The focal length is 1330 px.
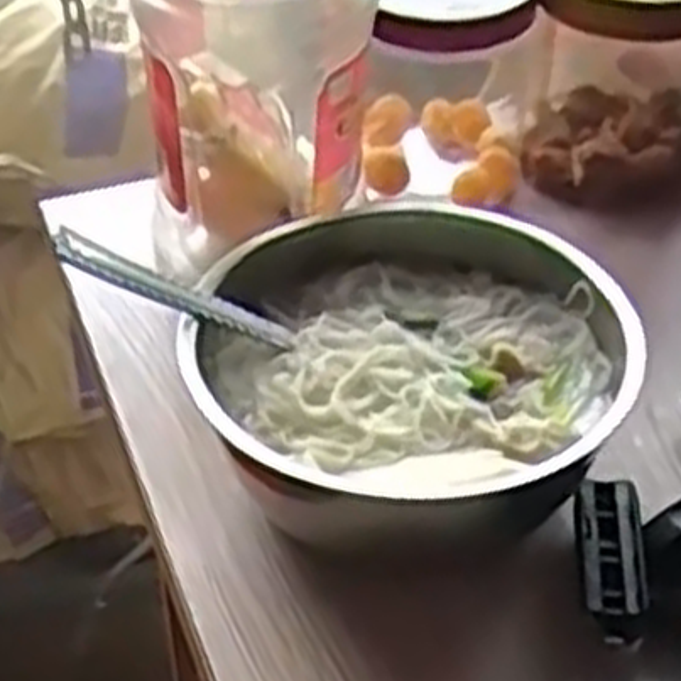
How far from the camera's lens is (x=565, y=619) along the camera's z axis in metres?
0.459

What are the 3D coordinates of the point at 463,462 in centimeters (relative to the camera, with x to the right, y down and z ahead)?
(4.2, 4.1, 45.2)

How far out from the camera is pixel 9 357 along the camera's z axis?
1.196 metres

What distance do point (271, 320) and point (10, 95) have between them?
2.217 feet

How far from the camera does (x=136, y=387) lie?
53.4 centimetres

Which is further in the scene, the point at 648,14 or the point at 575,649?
the point at 648,14

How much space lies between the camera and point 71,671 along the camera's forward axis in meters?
1.263

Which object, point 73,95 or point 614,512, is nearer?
point 614,512

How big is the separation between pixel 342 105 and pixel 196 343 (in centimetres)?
12.7

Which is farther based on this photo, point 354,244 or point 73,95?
point 73,95

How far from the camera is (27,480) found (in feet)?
4.299

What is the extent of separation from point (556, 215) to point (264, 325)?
0.686 ft

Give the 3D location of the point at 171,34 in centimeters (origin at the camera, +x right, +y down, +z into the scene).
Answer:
(-7.2, -12.9, 57.8)

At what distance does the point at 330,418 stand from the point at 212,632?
0.085 m

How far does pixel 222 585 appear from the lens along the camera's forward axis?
46.5cm

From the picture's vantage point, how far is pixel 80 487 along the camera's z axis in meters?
1.349

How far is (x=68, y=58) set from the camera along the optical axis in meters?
1.111

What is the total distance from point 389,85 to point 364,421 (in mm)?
252

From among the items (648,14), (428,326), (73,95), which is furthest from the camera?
(73,95)

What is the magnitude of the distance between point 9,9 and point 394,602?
2.690ft

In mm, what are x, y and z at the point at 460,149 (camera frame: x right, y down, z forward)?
(59, -93, 669)

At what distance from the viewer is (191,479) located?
50.3cm

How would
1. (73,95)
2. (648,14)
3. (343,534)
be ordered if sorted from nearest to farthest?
(343,534)
(648,14)
(73,95)
